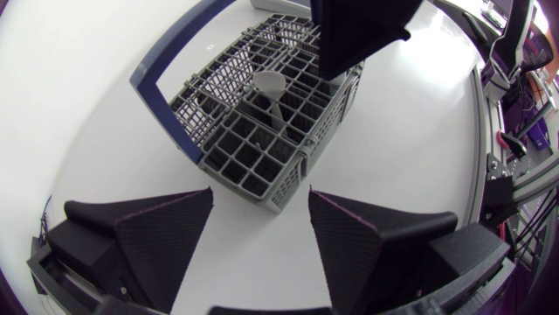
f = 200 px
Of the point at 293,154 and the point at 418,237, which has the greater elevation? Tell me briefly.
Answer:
It's the point at 418,237.
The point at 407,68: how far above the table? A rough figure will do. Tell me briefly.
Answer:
It's 0 cm up.
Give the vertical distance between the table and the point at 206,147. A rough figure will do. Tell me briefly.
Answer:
Its height is 12 cm.
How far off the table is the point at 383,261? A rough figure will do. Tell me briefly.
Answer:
It's 21 cm up.
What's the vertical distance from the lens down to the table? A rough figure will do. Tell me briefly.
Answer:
The camera is at 26 cm.
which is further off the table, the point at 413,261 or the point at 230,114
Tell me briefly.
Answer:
The point at 413,261 is higher.
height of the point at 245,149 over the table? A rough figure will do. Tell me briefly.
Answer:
Its height is 12 cm.
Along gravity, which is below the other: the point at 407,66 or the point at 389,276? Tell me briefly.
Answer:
The point at 407,66 is lower.
